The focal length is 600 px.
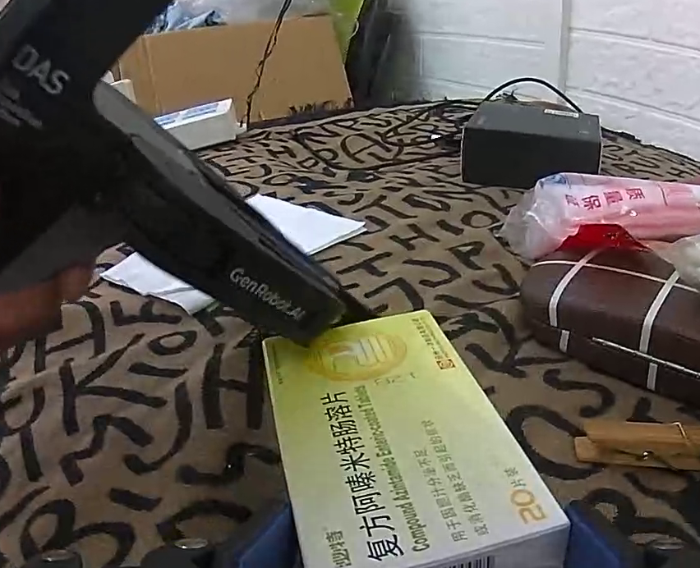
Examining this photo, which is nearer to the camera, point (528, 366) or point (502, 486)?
point (502, 486)

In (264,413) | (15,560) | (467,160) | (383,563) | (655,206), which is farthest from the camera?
(467,160)

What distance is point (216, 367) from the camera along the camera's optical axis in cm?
22.2

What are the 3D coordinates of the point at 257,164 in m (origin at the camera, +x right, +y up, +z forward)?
(-0.074, 0.095, 0.476)

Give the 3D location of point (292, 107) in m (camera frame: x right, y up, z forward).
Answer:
(-0.076, 0.227, 0.761)

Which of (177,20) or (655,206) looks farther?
(177,20)

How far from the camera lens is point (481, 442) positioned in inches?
5.12

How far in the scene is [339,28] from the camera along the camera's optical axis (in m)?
0.86

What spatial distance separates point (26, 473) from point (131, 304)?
4.22 inches

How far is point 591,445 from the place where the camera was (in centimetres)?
17.0

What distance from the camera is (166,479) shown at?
0.17 m

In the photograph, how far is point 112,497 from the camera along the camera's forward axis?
6.56 inches

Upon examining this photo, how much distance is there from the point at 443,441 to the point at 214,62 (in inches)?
27.19

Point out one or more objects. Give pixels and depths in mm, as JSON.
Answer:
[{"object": "yellow-green cardboard medicine box", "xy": [396, 462], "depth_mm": 128}]

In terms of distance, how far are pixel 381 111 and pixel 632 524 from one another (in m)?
0.56

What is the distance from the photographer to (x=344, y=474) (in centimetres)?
12.7

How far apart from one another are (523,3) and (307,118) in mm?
300

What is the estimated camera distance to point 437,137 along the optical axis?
0.52 metres
